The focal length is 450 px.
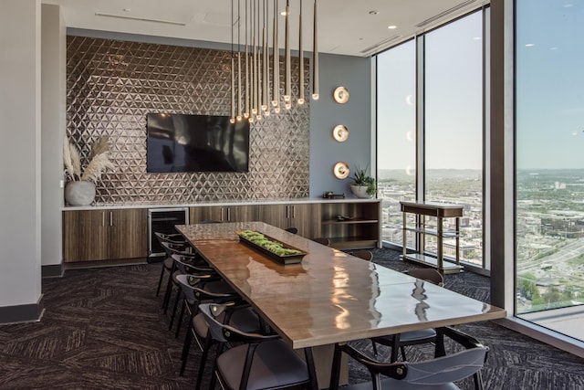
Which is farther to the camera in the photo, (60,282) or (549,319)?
(60,282)

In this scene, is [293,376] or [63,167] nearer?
[293,376]

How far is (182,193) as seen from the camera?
752 cm

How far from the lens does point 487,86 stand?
6176 millimetres

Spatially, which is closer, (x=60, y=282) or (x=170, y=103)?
(x=60, y=282)

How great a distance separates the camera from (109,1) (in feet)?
19.2

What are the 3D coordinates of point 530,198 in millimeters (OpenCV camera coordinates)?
(2147, 33, 4074)

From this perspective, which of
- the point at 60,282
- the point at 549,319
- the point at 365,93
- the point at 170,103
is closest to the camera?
the point at 549,319

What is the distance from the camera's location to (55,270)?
6082 millimetres

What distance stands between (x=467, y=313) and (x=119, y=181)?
6.19 metres

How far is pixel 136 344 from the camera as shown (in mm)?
3719

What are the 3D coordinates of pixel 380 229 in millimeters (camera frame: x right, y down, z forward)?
(1612, 628, 8203)

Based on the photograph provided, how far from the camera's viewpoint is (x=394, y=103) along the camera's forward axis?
823 cm

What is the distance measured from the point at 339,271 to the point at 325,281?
0.31 m

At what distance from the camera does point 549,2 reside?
3906 mm

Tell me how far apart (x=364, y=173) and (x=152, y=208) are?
13.1 ft

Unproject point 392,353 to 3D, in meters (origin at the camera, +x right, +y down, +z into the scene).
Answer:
(0.56, 0.88, 2.52)

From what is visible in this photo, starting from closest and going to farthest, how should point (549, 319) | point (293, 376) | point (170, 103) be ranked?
point (293, 376), point (549, 319), point (170, 103)

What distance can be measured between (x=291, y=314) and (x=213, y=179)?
582 cm

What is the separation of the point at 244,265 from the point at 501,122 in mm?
2732

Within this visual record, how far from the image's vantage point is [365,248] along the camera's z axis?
819cm

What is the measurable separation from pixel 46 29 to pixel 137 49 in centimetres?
142

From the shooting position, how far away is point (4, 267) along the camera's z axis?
418 cm
